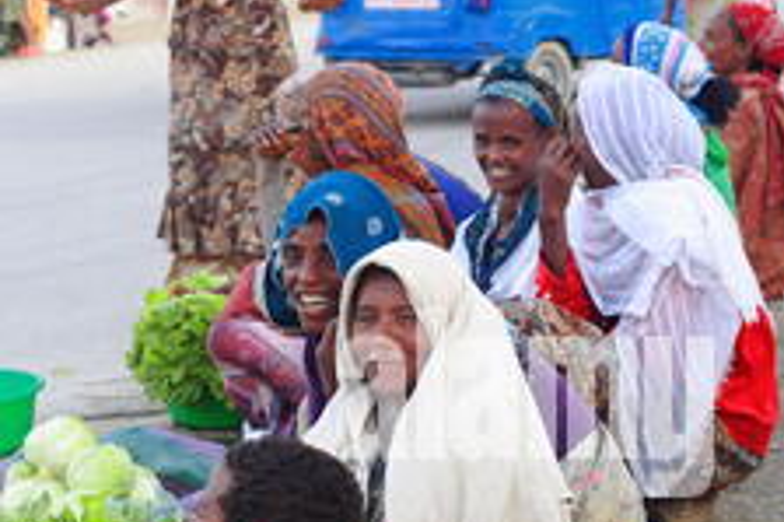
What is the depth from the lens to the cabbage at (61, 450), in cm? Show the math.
Edges: (28, 470), (81, 420)
Physical size across the line of sight ≈ 18.1 cm
Size in pixels = √((81 − 28)² + (470 − 420)²) = 73 px
Focal length ≈ 2270 px
Distance from the camera = focal length × physical size ÷ size in pixels = 2270 × 18.1 ÷ 73 = 562.8 cm
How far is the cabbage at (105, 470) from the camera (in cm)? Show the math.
Edges: (66, 472), (135, 472)
Physical size across the line of sight ≈ 16.1 cm
Size in pixels = 135 − 66 = 69 px
Distance from the camera = focal length × physical size ÷ size in pixels = 2270 × 16.1 ÷ 69 = 529.7 cm
